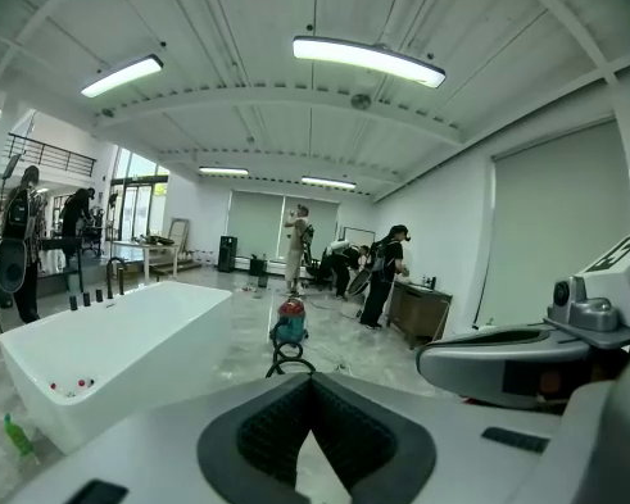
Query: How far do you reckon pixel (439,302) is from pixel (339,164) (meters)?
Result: 3.34
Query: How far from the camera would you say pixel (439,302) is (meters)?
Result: 2.24
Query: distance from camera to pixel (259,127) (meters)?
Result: 3.06
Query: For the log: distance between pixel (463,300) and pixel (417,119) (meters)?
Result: 2.36
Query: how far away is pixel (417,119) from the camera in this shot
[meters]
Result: 2.13
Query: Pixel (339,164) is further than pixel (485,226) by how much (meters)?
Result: 2.14
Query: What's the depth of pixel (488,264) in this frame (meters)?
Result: 1.98
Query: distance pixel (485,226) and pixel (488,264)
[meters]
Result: 0.48
